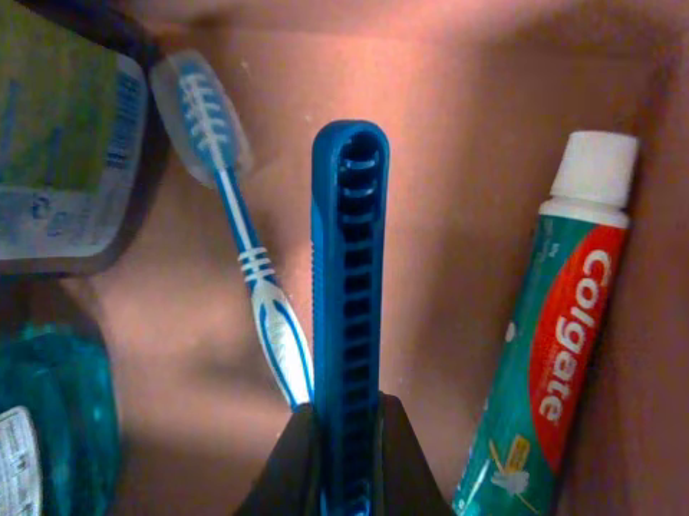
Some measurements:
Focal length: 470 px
**Question:** How far is the toothbrush @ (249, 265) from me, looking through this camera? No need to be exact.
**Answer:** 13 centimeters.

**Question:** Say whether the Colgate tube @ (563, 344) sits closer to the lens than the blue ribbed handle @ (349, 258) does.
**Answer:** No.

**Question:** What's the spatial distance between the toothbrush @ (249, 265) and the spot at pixel (256, 473)? No need to be exact.
**Answer:** 8 centimeters.

**Question:** Distance of the teal bottle @ (16, 416) from the lens? No need to be exact.
**Answer:** 12 centimeters.

**Question:** Which is closer: the spot at pixel (345, 215), the spot at pixel (412, 386)?
**Answer:** The spot at pixel (345, 215).

**Question:** From this vantage point, how far off is the spot at pixel (629, 204)? No need to be exact.
**Answer:** 13 centimeters.

**Question:** So how far away from us is the spot at pixel (256, 473) in this picture? No need to be exact.
**Answer:** 16 centimeters.

**Question:** how far away is the teal bottle @ (16, 416) from the spot at pixel (40, 333)
No need to be exact.
**Answer:** 5 centimeters.

